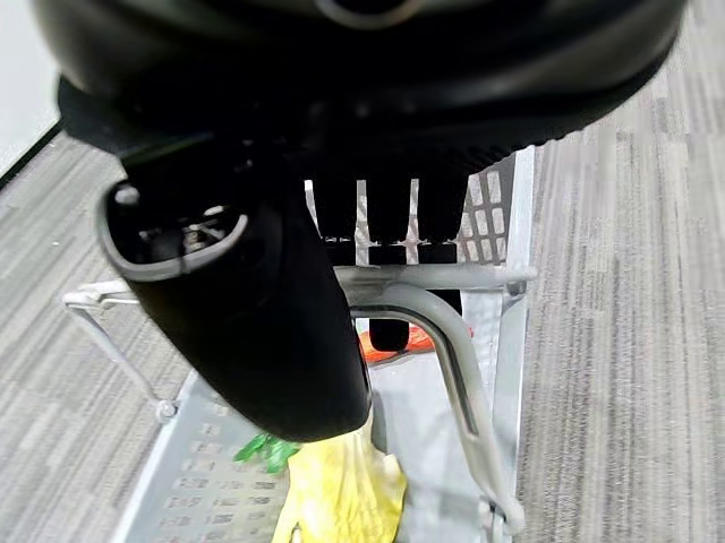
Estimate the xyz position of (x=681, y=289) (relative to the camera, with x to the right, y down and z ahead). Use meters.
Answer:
(0.577, 0.012, 0.608)

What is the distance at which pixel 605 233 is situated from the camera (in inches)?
27.89

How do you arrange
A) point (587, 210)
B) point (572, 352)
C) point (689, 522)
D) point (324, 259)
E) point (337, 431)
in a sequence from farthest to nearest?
point (587, 210) > point (572, 352) > point (689, 522) > point (337, 431) > point (324, 259)

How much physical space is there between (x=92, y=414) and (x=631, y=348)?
1142 millimetres

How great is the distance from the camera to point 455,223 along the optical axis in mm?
133

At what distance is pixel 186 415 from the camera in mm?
294

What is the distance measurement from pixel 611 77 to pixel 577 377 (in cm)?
64.7

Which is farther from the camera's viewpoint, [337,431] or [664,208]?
[664,208]

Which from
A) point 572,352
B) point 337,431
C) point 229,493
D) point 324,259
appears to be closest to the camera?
point 324,259

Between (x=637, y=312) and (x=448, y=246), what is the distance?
0.66 metres

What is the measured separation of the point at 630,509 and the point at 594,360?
21.8 cm

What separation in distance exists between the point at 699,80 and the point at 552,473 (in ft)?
3.51

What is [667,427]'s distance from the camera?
505 millimetres

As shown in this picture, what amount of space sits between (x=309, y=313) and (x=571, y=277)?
29.18 inches

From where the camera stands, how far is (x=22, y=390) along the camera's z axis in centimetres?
92.1

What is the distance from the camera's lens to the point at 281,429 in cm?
8.7

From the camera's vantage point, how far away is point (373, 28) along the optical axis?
4.4cm

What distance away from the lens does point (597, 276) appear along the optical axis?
2.171ft

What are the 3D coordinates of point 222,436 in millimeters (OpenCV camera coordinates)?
(-131, 145, 323)

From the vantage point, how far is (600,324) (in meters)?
0.61

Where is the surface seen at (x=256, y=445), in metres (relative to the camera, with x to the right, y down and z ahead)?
(-0.107, 0.168, 0.352)

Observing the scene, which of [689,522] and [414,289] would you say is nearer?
[414,289]

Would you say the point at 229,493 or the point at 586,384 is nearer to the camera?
the point at 229,493
